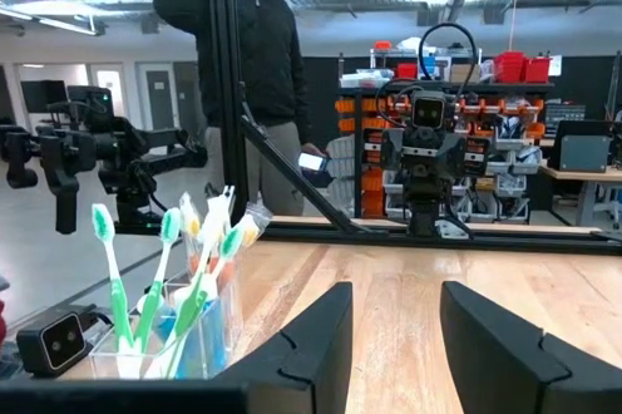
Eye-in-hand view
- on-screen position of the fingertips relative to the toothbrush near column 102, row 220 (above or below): below
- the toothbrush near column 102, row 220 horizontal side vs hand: left
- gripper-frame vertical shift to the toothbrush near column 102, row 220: down by 5.7 cm
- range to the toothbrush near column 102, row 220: 33.8 cm
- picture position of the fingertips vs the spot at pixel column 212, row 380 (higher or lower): higher
